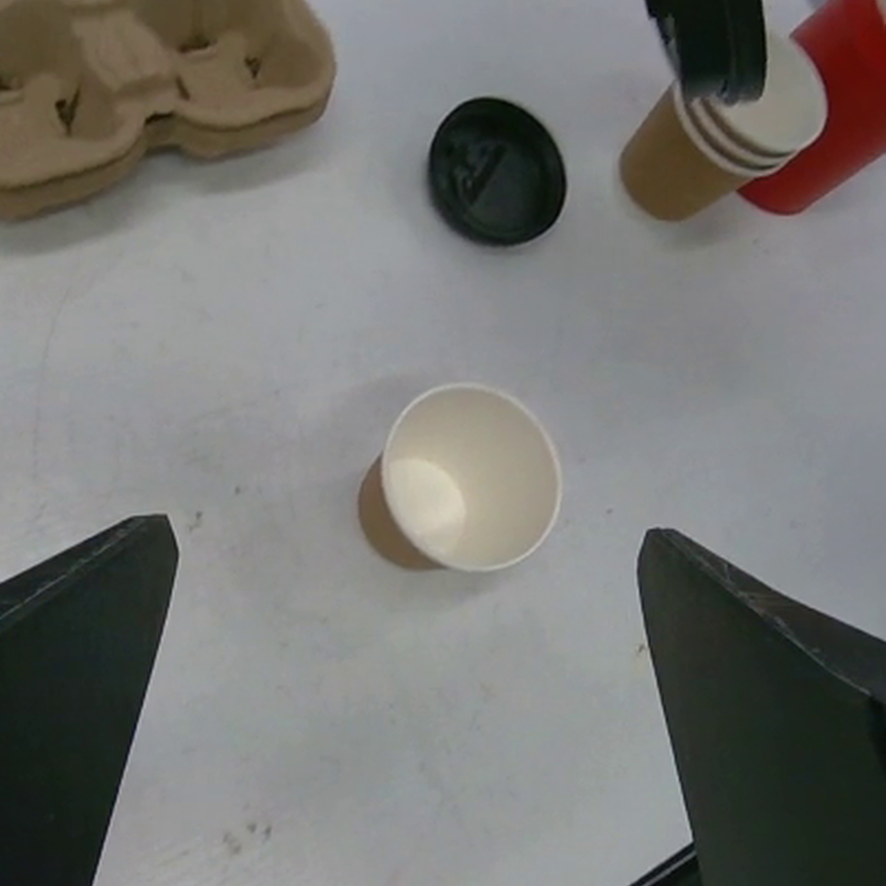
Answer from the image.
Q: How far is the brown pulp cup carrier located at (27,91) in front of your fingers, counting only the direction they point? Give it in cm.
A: 32.5 centimeters
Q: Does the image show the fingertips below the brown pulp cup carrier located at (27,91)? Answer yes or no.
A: yes
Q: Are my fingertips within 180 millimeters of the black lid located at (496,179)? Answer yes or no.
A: no
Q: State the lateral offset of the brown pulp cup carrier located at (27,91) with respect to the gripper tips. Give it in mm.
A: left: 203 millimeters
